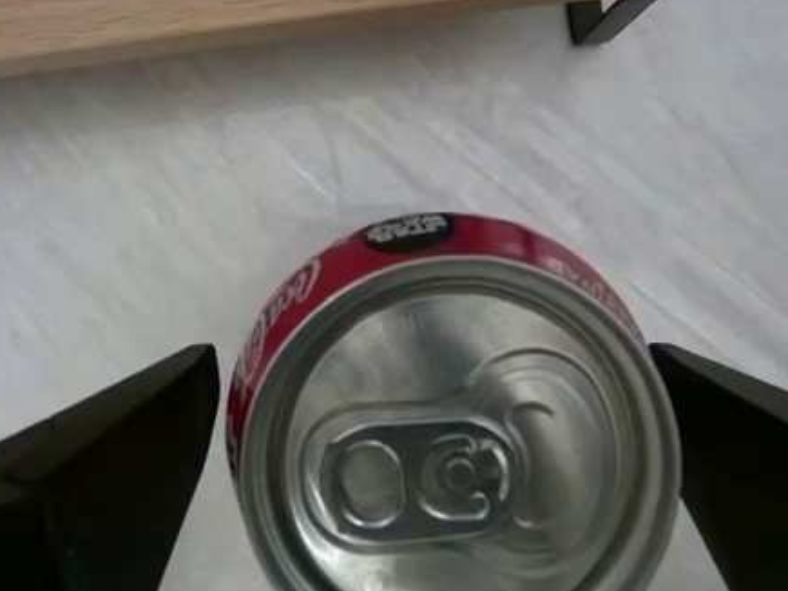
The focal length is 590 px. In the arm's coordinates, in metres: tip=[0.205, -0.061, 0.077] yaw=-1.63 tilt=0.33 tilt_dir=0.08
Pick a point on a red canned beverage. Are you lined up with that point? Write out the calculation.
Red canned beverage: at (457, 450)
Spot straight below the gripper: (436, 376)
Offset right in the image ≈ 0.002 m
Offset up in the image ≈ -0.006 m
Image right, in the arm's axes = (cos(yaw), sin(yaw)) = (cos(-1.63), sin(-1.63)) = (-0.059, -0.998)
Image up, in the arm's axes = (-sin(yaw), cos(yaw)) = (0.998, -0.059)
Move = offset right × image right + offset up × image up = 0.002 × (-0.059, -0.998) + (-0.006) × (0.998, -0.059) = (-0.006, -0.002) m
Target = tip + move = (0.205, -0.061) + (-0.006, -0.002) = (0.199, -0.063) m
Distance to move = √((-0.006)² + (-0.002)²) = 0.006 m
Lined up (within 0.02 m)? 0.006 < 0.02, so yes
